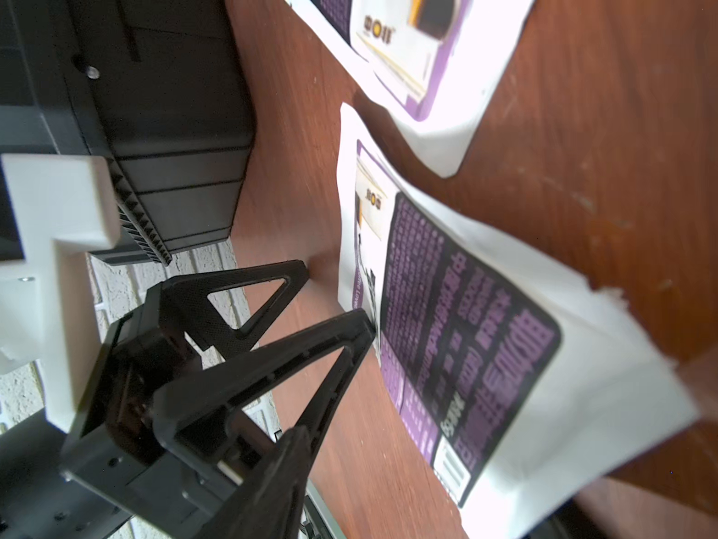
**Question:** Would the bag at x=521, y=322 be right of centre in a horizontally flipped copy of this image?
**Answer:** no

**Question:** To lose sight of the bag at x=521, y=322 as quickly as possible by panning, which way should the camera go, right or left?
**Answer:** left

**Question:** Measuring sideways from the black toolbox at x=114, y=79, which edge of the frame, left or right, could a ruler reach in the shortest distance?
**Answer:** left

